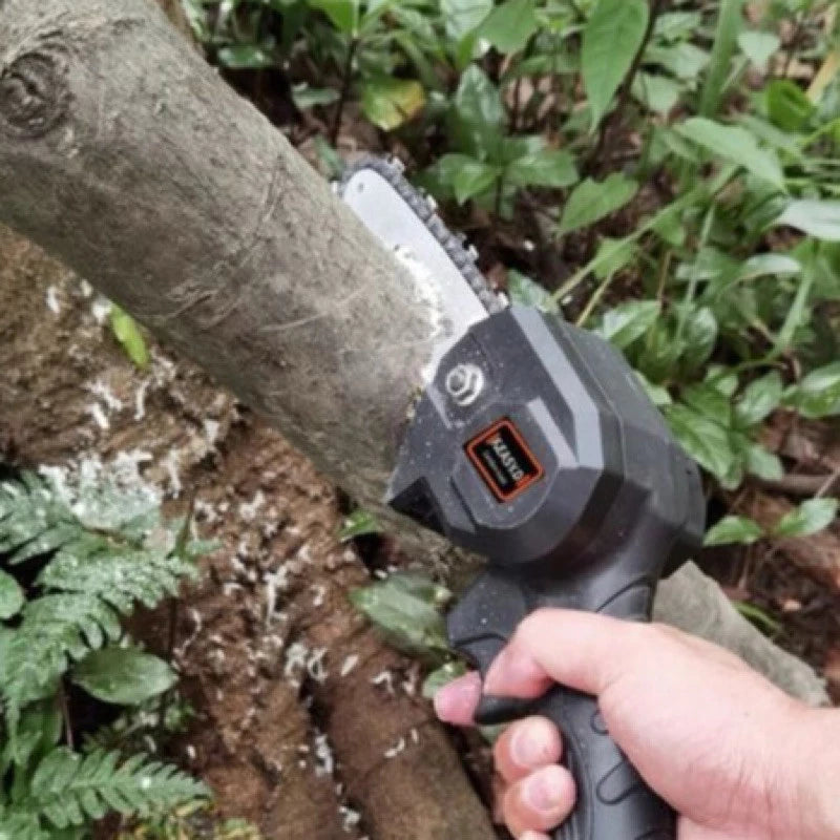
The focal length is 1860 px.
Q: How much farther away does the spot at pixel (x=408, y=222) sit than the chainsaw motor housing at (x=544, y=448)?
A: Something like 132mm.
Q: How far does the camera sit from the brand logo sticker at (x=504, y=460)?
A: 803mm, roughly.
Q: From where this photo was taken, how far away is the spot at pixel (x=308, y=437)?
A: Approximately 880mm.
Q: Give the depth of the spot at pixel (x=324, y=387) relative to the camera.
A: It's roughly 847mm from the lens.
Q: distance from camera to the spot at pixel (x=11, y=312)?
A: The depth is 1013mm.
